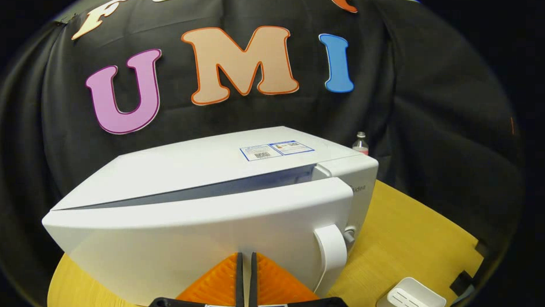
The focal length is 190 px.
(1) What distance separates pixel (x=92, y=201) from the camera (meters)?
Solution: 0.11 m.
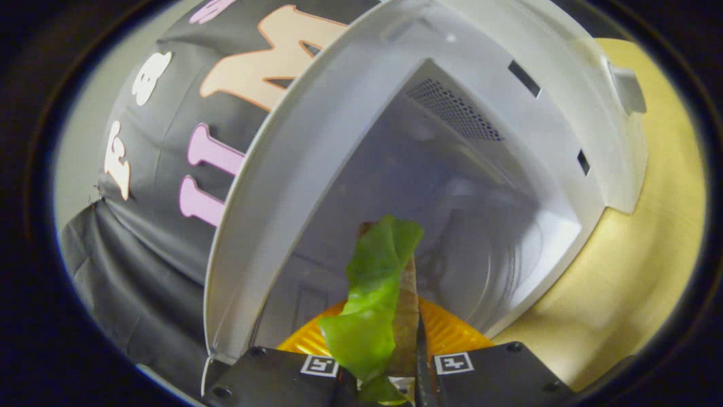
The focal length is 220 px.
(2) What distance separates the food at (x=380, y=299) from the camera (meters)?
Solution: 0.09 m.
